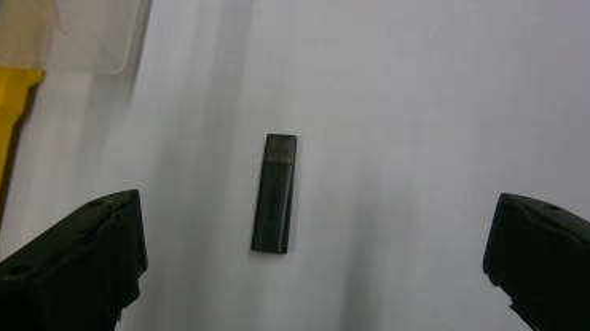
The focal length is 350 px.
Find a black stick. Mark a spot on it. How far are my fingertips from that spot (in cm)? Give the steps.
Where the fingertips would meet: pixel (311, 214), depth ≈ 11.4 cm
Black stick: pixel (273, 191), depth ≈ 17.4 cm
Ahead = object depth - fingertip depth = 17.4 - 11.4 = 6.0 cm
Right of the fingertips ≈ -1.4 cm
Down from the fingertips ≈ -0.7 cm
Straight-line distance = √(ahead² + right² + down²) = √(6.0² + (-1.4)² + (-0.7)²) = 6.2 cm
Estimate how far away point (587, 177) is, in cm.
16.3
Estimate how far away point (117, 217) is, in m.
0.078
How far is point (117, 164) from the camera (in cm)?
19.7
